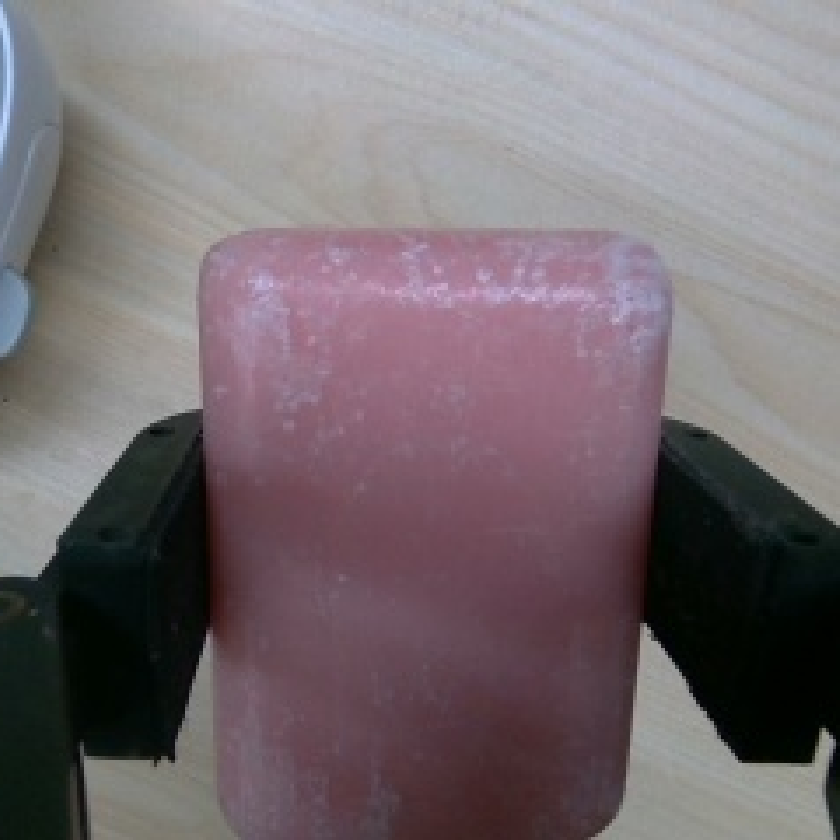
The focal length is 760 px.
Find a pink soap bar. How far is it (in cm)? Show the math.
Position in the image: (432, 362)
Opposite edges: (211, 535), (645, 535)
Span in pixels = 645 - 211 = 434 px
Actual span ~ 4.9 cm
Depth = focal length * actual span / span in pixels = 760 * 4.9 / 434 = 8.6 cm
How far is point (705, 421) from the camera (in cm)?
20.4
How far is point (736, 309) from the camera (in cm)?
20.0
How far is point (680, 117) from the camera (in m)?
0.193
